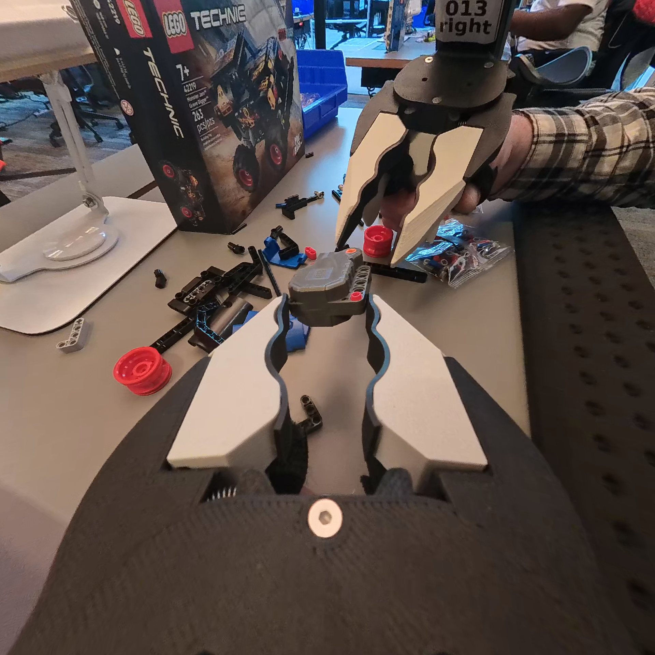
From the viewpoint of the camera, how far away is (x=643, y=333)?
199mm

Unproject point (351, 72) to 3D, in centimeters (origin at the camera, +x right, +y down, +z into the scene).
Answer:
(20.7, -219.6, 236.4)

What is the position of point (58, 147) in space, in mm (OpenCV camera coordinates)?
(-2538, -1701, 2593)

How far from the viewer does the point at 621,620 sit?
11.2 cm

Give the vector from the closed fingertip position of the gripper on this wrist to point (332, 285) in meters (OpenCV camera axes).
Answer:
(0.002, -0.005, -0.020)

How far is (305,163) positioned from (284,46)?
139 millimetres

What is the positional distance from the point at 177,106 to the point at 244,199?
112 millimetres

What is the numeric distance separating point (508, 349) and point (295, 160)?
0.425m

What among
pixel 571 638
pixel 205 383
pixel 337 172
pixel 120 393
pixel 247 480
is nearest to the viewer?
pixel 571 638

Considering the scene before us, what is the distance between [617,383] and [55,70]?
1.636ft

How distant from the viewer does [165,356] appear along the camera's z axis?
0.226 metres

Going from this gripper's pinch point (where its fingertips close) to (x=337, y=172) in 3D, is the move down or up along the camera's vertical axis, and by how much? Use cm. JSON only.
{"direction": "up", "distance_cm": 22.8}

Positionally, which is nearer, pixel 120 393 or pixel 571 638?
pixel 571 638

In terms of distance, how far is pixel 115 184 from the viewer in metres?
0.433

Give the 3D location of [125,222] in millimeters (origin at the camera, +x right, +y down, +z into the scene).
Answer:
(-258, -133, 351)

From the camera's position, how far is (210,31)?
0.244 metres

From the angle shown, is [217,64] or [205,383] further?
[217,64]

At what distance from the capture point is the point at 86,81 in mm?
3043

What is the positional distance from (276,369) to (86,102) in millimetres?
4936

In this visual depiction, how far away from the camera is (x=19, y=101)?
11.582 feet

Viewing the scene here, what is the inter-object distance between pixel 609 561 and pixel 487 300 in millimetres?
184

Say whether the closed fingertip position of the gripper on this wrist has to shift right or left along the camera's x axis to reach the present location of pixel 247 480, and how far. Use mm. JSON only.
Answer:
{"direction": "left", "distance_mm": 17}

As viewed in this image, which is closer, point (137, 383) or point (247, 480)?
point (247, 480)

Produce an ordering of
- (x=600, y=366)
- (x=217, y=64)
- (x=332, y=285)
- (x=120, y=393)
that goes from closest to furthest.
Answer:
(x=332, y=285) → (x=600, y=366) → (x=120, y=393) → (x=217, y=64)

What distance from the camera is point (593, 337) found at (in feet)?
0.653

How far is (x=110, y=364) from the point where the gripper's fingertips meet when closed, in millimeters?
195

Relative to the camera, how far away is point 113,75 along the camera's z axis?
231mm
